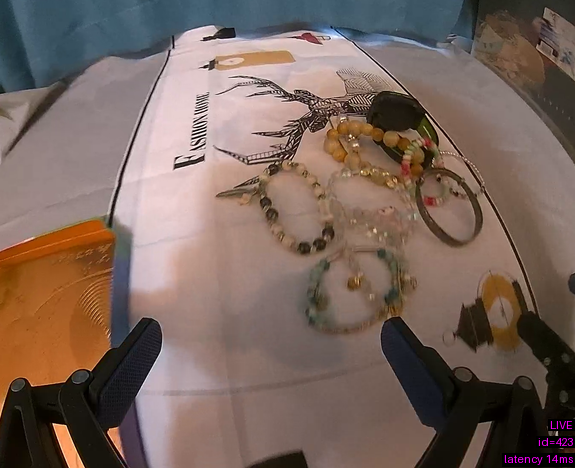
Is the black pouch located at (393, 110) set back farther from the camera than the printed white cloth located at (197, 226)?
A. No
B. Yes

B

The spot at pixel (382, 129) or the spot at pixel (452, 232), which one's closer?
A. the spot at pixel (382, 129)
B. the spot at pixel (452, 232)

B

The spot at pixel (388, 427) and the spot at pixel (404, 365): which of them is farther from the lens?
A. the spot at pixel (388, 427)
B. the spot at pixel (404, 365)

A

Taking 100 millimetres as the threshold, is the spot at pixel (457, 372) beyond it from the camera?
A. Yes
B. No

B

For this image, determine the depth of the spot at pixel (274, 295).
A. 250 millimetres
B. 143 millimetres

B

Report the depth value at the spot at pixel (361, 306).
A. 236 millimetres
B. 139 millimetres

B

